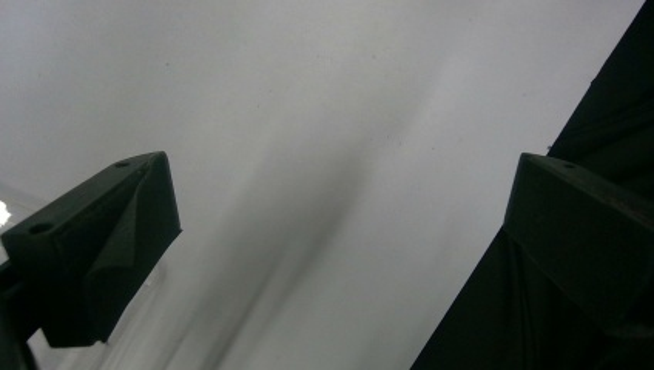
Is point column 610, row 96 nearer to the point the photo was taken from than point column 414, row 205?
A: No
B: Yes
A: No
How far is point column 116, row 281 from me, looking through this camera?
A: 6.4 cm
B: 3.7 cm
A: 6.4 cm
At what distance from the camera does point column 505, row 293 appear?
A: 88.3 cm
B: 24.7 cm
C: 167.0 cm
D: 46.7 cm
B: 24.7 cm
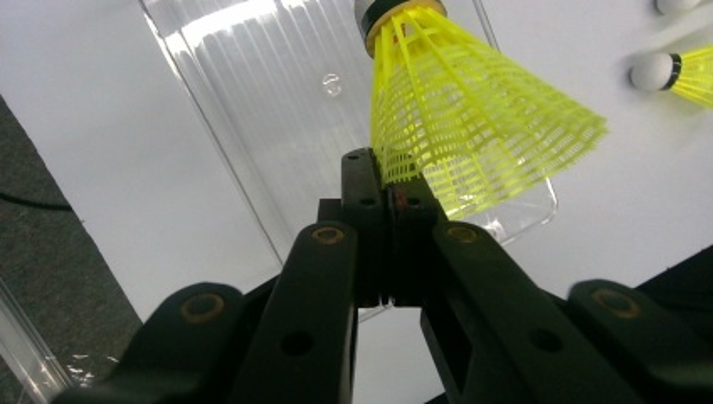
Is point column 189, row 340 nearer to the point the photo was taken from than point column 634, row 128?
A: Yes
B: No
A: Yes
How far is point column 229, row 42 from me, looking through this camera?
A: 15.1 cm
B: 24.0 cm
B: 24.0 cm
At what distance from the camera does point column 676, row 275 appear?
A: 40.2 cm
B: 61.0 cm
A: 40.2 cm
